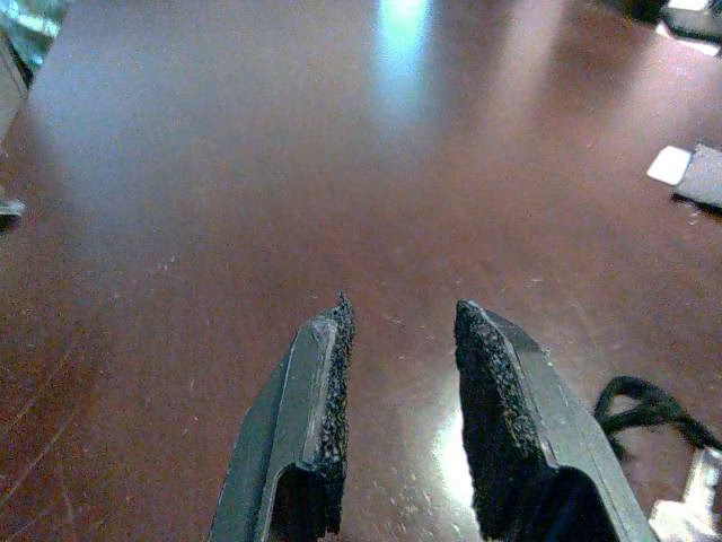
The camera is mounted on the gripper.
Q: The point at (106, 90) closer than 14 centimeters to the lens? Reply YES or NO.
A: NO.
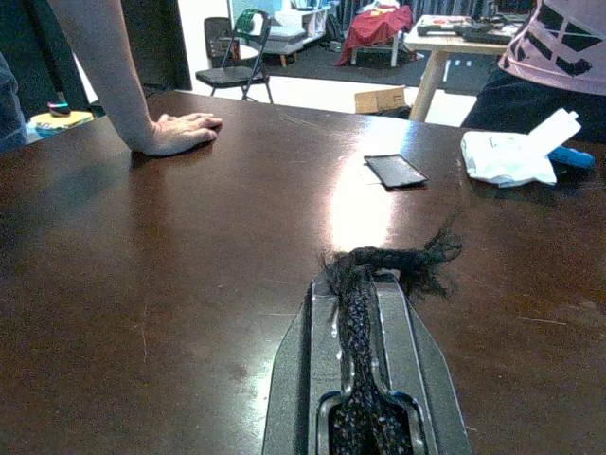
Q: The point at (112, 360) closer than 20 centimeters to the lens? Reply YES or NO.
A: NO.
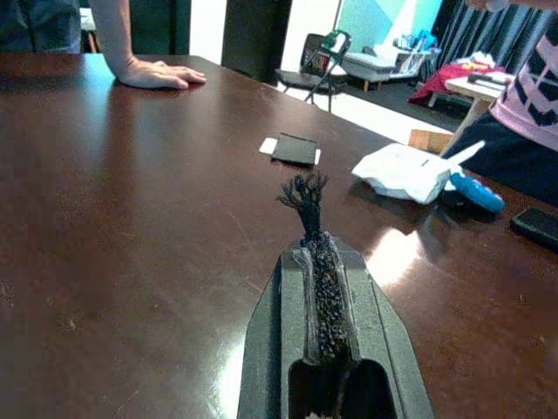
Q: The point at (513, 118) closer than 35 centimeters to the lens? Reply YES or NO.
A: NO.
